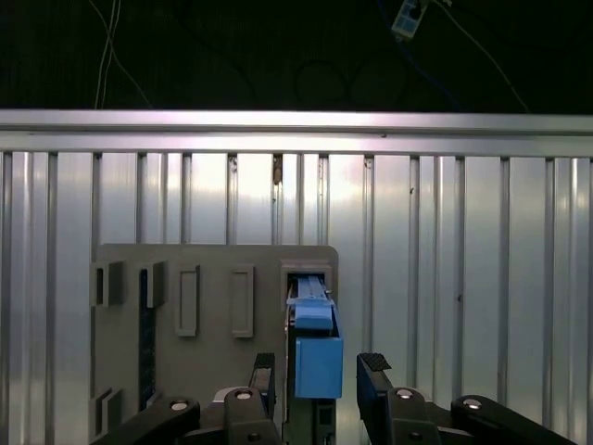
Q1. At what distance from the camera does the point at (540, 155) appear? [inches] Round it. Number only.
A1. 13

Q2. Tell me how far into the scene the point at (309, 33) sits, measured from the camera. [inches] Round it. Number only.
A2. 45

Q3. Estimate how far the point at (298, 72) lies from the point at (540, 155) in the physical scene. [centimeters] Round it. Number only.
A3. 95

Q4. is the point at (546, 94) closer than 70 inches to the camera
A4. yep

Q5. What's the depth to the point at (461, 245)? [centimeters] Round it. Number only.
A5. 33

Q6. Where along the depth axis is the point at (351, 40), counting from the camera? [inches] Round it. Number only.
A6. 45

